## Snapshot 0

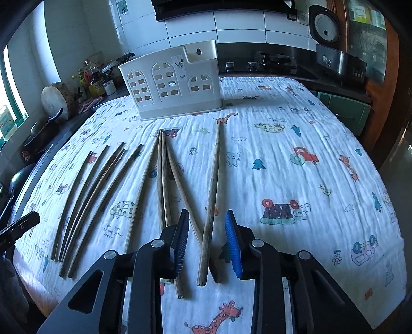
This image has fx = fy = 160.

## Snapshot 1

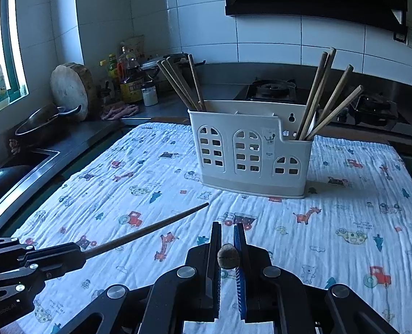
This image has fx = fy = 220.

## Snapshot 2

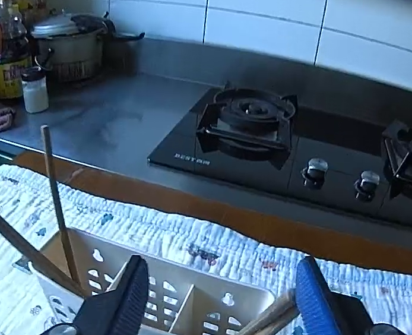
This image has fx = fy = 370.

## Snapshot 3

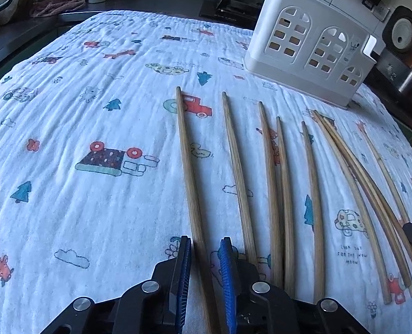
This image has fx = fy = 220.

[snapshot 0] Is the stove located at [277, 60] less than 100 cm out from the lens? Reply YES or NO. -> YES.
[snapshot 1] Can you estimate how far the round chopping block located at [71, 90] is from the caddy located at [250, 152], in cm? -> Looks like 92.0 cm.
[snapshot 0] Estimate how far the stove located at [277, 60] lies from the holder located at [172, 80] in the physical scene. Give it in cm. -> I get 71.5 cm.
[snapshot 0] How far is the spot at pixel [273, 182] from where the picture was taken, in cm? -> I'd estimate 16.7 cm.
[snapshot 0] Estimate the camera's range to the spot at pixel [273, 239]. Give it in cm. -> Its depth is about 12.7 cm.
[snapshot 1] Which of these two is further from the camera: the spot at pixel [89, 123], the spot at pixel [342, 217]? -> The spot at pixel [89, 123], it's more distant.
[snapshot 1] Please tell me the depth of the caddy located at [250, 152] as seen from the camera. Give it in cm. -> Roughly 33.5 cm.
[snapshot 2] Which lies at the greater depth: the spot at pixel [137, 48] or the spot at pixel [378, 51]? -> The spot at pixel [137, 48] is further.
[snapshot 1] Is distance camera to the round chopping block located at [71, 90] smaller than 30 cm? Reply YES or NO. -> NO.
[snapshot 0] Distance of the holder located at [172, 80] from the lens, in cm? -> Maybe 25.3 cm.
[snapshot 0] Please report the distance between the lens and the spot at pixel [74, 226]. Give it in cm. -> Depth: 16.1 cm.
